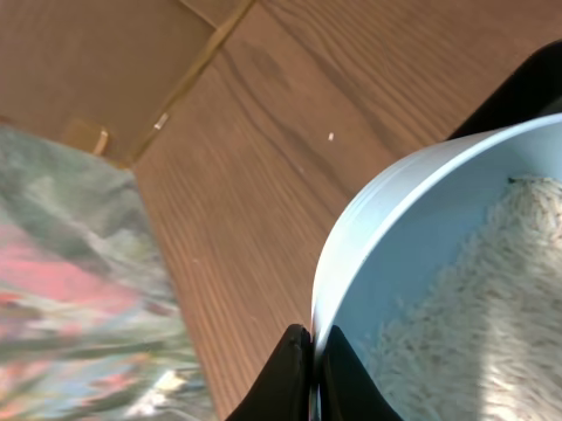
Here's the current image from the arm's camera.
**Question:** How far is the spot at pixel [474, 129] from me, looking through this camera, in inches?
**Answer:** 8.0 inches

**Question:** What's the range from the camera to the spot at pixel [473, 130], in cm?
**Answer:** 20.3 centimetres

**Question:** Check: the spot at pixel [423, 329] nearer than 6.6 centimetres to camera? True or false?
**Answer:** False

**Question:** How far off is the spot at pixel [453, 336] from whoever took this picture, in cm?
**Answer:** 13.1 centimetres

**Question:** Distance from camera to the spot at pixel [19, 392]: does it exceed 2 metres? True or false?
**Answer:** False

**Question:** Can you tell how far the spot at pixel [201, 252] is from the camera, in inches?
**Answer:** 14.7 inches

